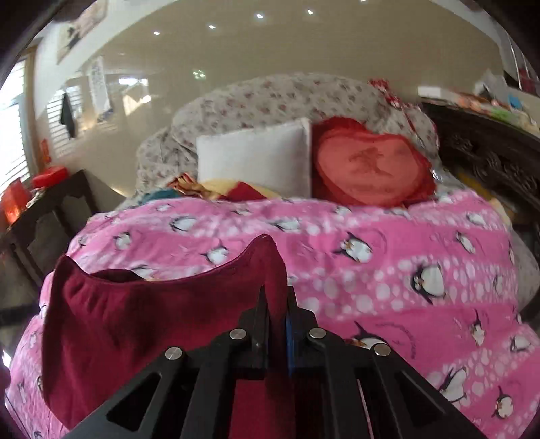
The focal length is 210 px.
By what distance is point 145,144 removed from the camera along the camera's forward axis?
2.530 ft

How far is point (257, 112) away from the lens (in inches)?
25.98

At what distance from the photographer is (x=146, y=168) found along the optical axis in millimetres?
780

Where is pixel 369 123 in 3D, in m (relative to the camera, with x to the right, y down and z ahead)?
(0.363, -0.431, 0.624)

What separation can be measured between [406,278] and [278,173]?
48.9 centimetres

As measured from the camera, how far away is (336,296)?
0.211 meters

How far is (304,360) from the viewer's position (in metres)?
0.064

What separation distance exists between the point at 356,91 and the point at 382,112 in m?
0.128

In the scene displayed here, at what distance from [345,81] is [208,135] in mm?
575

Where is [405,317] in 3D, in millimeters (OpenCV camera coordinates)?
(133, 78, 167)

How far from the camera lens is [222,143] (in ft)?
2.161

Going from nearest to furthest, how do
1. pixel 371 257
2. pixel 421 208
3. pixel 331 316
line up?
pixel 331 316
pixel 371 257
pixel 421 208

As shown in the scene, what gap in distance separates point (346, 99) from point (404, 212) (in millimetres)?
569

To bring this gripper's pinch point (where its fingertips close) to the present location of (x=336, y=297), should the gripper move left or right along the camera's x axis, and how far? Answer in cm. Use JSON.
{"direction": "right", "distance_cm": 6.9}

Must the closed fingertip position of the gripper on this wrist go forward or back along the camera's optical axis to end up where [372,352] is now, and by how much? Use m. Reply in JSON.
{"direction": "back", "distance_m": 0.066}

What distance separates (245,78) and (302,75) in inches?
11.71

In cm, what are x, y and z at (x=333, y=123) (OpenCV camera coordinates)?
(21.7, -40.7, 62.7)

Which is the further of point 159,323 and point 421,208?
point 421,208

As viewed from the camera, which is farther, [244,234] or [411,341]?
[244,234]

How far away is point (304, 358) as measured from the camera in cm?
6.5

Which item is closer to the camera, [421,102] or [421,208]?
[421,208]

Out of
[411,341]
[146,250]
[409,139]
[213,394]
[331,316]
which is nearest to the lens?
[213,394]

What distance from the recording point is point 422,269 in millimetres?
196

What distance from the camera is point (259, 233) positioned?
1.008 feet

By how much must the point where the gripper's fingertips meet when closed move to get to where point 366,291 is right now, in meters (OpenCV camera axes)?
(0.105, 0.021, 0.082)

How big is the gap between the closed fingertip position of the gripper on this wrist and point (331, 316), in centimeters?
10.1

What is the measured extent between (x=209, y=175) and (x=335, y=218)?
495 millimetres
